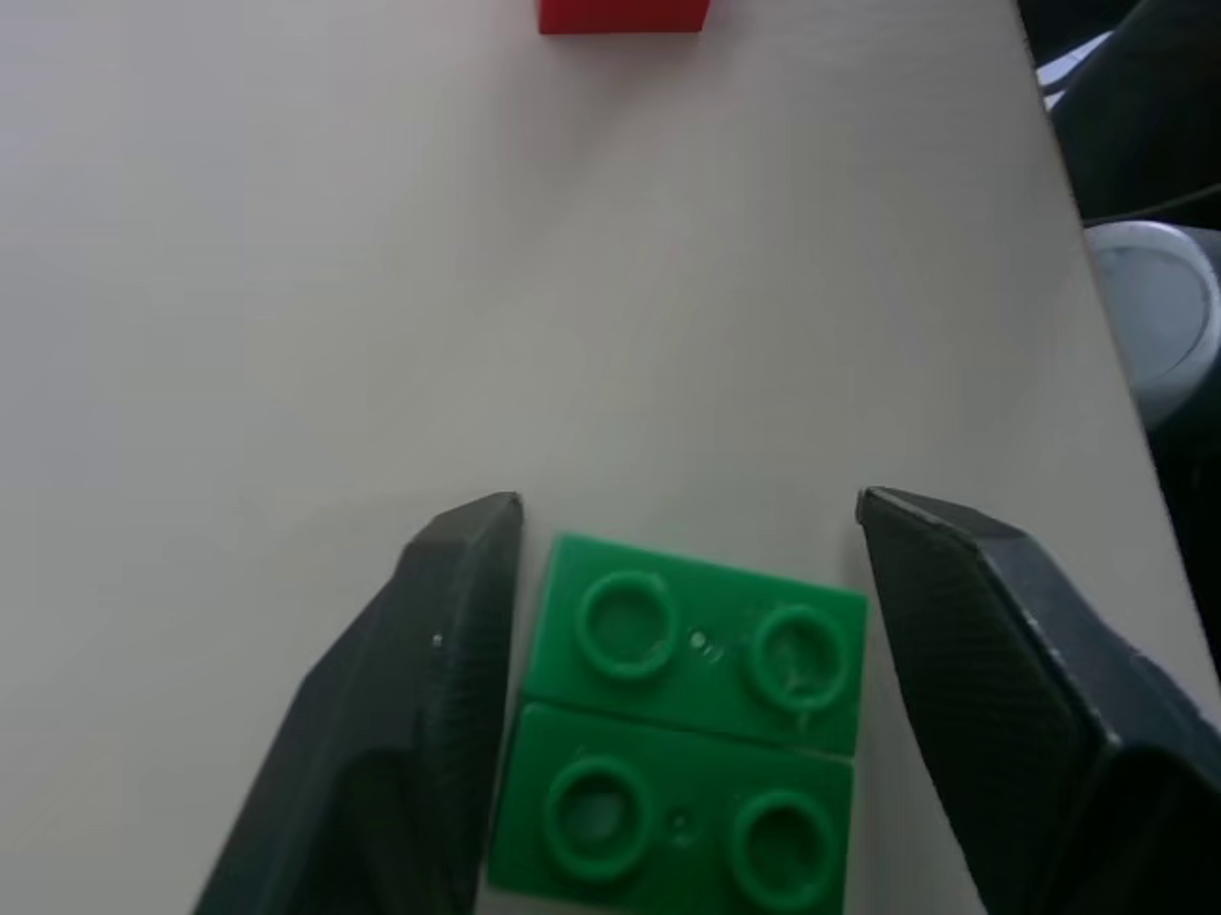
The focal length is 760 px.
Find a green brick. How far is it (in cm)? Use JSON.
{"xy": [641, 818], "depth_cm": 7.6}
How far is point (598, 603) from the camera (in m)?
0.09
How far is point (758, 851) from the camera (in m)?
0.08
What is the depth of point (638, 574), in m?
0.09
